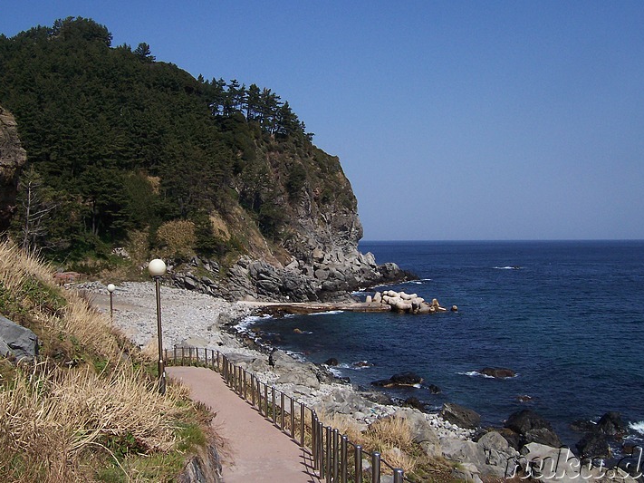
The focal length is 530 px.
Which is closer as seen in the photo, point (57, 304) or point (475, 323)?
point (57, 304)

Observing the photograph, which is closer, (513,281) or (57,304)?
(57,304)

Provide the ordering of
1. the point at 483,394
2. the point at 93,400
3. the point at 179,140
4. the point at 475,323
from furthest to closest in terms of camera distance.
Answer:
the point at 179,140 → the point at 475,323 → the point at 483,394 → the point at 93,400

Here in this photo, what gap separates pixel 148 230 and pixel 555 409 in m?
41.8

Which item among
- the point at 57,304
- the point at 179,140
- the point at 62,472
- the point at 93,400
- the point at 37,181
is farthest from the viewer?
the point at 179,140

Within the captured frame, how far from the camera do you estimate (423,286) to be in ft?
234

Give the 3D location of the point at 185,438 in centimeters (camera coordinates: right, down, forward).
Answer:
(-212, 305, 811)

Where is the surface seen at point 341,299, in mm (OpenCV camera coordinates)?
(2075, 6092, 55495)

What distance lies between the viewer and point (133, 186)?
55.0 m

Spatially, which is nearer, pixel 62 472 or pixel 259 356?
pixel 62 472

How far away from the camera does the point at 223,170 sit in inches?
2435

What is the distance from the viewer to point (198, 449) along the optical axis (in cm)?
832

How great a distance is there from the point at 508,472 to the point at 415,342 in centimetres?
2212

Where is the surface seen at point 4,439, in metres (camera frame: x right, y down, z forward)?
(-3.44, 2.15, 5.61)

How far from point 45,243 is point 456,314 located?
3635 centimetres

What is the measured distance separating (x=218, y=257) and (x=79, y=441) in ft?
158

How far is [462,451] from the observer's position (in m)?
15.1

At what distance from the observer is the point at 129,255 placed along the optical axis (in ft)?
165

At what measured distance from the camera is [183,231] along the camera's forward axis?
2134 inches

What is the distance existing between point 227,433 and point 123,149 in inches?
2014

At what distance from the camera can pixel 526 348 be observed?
116ft

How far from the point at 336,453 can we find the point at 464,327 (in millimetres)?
35847

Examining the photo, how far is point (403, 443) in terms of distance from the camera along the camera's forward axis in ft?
47.0
